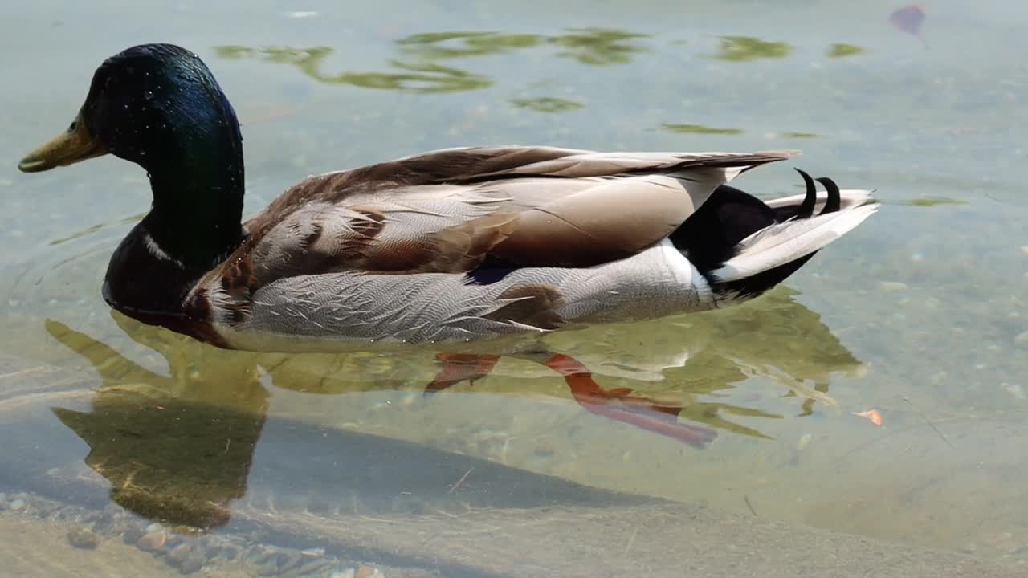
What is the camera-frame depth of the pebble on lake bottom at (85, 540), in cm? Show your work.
Edge pixels: (67, 535), (99, 541)
Actual size across the view ≈ 10.4 cm
Size in pixels = √((99 − 67)² + (541 − 535)²) = 33 px
Focal length ≈ 1260 px
Distance from the camera = focal length × actual size / size in pixels = 1260 × 10.4 / 33 = 397.1 cm
